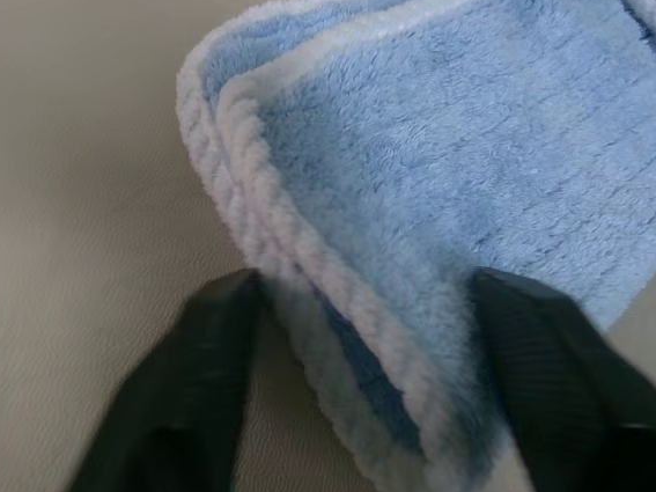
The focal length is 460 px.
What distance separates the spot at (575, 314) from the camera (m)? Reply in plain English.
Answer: The camera is 0.073 metres from the spot at (575, 314).
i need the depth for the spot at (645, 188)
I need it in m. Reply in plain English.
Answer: I'd say 0.124 metres.
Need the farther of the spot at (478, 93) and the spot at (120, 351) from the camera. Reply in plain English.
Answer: Probably the spot at (478, 93).
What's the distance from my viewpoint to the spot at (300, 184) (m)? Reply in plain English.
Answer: Its depth is about 0.095 metres.
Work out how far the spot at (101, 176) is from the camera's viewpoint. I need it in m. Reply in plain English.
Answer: 0.102 metres or so.
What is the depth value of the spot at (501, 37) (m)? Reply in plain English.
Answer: Depth: 0.126 metres.
